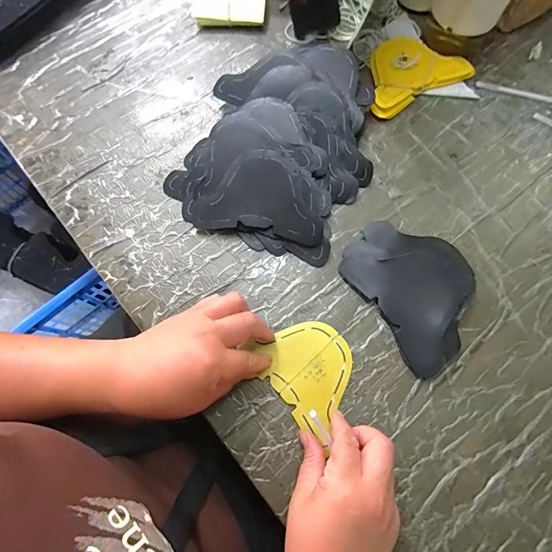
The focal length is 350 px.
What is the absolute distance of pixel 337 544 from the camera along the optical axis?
23.7 cm

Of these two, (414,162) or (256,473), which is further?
(414,162)

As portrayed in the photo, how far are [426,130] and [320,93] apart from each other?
0.138 meters

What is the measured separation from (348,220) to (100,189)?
280 mm

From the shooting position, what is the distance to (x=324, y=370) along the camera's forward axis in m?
0.336

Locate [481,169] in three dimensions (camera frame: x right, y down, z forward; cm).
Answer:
(23.5, -12.2, 40.5)

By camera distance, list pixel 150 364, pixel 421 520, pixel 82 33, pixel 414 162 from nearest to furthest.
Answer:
pixel 150 364, pixel 421 520, pixel 414 162, pixel 82 33

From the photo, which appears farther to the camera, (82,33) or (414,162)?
(82,33)

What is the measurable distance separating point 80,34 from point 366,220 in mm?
445

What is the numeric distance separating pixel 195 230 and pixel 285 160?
12.2 centimetres

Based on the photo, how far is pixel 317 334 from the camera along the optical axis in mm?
347

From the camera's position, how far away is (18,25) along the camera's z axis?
44.1cm

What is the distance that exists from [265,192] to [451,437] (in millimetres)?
292

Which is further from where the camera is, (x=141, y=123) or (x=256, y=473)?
(x=141, y=123)

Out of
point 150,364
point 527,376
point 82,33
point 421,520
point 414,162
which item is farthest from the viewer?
point 82,33

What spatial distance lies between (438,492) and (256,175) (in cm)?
33.8

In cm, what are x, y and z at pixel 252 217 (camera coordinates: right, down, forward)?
(-2.5, -6.1, 37.0)

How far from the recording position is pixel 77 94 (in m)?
0.436

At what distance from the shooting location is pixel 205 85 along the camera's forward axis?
1.456 feet

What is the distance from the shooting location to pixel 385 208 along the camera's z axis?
39.3 centimetres

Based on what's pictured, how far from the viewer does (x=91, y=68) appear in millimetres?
447

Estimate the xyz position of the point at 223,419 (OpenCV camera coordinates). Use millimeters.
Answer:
(-48, 131, 323)

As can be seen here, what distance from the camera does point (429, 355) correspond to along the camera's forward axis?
33.4cm
